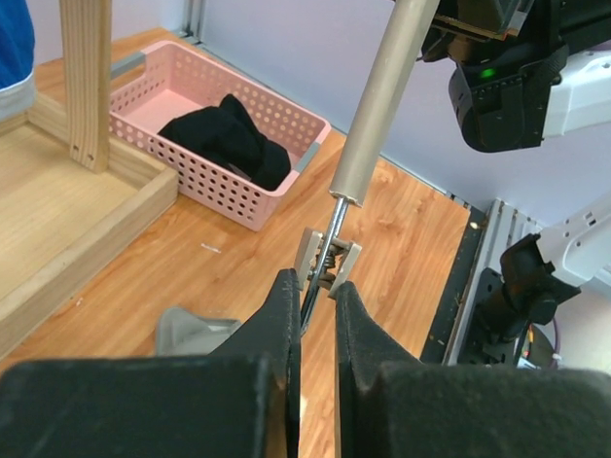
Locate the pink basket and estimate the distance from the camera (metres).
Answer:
[228,196], 0.540 metres

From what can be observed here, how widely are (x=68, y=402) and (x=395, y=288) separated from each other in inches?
22.47

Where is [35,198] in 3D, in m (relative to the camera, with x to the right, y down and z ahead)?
(-0.313, -0.035, 0.499)

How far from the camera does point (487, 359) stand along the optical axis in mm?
537

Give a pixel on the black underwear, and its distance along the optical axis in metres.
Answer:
(231, 142), 0.564 metres

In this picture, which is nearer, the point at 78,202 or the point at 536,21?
the point at 536,21

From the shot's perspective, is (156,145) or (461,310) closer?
(156,145)

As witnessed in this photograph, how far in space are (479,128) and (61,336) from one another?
42.2 cm

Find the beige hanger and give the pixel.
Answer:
(382, 94)

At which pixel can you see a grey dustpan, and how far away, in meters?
[189, 333], 0.430 meters

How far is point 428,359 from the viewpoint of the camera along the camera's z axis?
1.741ft

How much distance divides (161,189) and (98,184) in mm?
95

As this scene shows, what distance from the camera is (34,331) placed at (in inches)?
16.06

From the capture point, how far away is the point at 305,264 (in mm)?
141

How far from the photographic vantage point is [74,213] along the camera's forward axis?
502 millimetres

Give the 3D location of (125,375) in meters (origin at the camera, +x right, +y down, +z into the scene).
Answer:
(-0.015, 0.012, 0.035)

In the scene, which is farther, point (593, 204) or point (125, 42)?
point (125, 42)

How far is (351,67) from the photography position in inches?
31.88

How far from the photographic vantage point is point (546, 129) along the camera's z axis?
32.2cm

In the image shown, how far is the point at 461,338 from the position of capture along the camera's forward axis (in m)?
0.55

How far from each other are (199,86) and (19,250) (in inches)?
14.65
